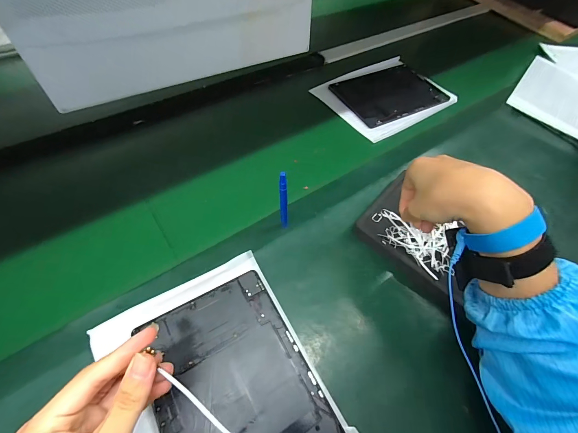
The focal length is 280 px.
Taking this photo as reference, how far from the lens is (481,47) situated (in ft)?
2.590

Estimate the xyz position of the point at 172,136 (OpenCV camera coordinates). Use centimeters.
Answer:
(-22.5, -15.4, 54.5)

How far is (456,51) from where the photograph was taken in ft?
2.607

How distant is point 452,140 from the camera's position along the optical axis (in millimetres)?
559

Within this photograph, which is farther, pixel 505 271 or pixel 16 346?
pixel 16 346

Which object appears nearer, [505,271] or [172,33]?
[505,271]

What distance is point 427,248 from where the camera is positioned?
1.301 feet

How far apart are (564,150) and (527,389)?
21.16 inches

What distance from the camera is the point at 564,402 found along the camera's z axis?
241mm

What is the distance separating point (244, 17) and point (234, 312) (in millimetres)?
446

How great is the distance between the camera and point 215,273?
1.176 ft

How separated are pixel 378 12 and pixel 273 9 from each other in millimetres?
808

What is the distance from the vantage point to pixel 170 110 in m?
0.541

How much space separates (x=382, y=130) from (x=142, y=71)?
42.8 centimetres

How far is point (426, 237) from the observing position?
1.317ft

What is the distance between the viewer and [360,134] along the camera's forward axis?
54.8 centimetres

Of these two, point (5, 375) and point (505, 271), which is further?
point (5, 375)

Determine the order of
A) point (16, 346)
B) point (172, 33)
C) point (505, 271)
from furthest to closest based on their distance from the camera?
point (172, 33), point (16, 346), point (505, 271)

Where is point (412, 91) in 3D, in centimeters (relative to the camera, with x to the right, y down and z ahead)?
(27.7, -27.9, 63.2)

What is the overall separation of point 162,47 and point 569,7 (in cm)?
119.9

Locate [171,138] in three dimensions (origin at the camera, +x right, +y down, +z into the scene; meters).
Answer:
(-0.226, -0.150, 0.545)

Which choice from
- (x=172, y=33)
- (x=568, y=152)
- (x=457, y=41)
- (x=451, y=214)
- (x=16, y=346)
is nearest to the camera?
(x=451, y=214)

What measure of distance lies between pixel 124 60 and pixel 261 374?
1.536ft
